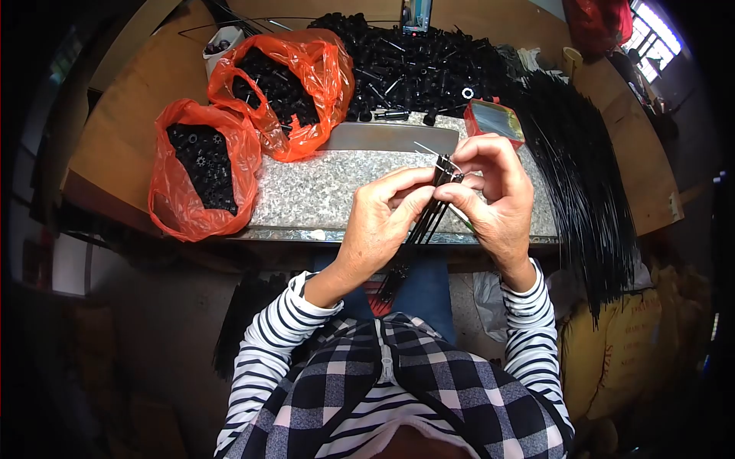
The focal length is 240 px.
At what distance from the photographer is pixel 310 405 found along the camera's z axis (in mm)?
167

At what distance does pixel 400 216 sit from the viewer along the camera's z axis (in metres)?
0.204

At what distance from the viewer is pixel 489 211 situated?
0.171 m

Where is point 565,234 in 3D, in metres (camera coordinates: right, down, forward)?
(0.431, 0.008, 0.388)

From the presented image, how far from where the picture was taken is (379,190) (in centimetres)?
19.5

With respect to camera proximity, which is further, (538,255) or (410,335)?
(538,255)

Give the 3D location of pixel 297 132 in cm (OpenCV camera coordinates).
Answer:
(-14.0, -19.2, 41.2)

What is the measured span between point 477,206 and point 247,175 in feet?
1.114

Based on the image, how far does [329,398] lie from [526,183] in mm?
250

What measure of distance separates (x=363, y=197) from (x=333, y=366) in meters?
0.179

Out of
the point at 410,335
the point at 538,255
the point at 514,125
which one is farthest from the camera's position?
the point at 538,255

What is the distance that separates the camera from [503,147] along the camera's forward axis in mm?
143

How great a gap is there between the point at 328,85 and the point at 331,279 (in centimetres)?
31.0

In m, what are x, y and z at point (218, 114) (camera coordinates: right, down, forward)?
(-0.254, -0.195, 0.296)

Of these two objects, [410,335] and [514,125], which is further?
[514,125]

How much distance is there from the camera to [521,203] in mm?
152

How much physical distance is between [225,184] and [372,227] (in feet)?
1.050

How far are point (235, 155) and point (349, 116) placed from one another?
22.1 centimetres

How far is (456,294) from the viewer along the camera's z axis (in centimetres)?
109.0

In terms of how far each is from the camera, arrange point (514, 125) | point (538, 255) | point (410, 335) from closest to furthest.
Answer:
point (410, 335)
point (514, 125)
point (538, 255)

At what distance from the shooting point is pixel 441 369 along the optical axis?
0.213 m

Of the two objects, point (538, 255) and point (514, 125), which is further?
point (538, 255)

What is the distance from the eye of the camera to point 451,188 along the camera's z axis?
0.547 feet
